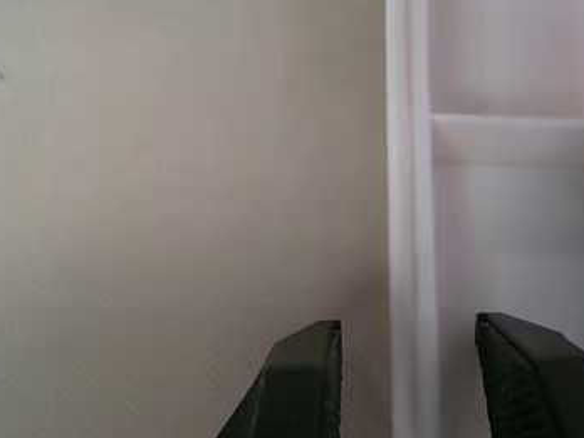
the surface at [64, 418] z distance from camera (inches):
4.0
depth of the surface at [541, 81] (inches):
4.2
distance camera to the surface at [529, 210] (inches):
4.0
distance the surface at [541, 81] to the surface at [531, 193] (inches):
0.7
dist the surface at [44, 391] to the surface at [64, 418] (inches):
0.2
the surface at [531, 193] depth estimate (inches):
4.1
line length the surface at [507, 168] to the surface at [458, 69] (inches):
0.7
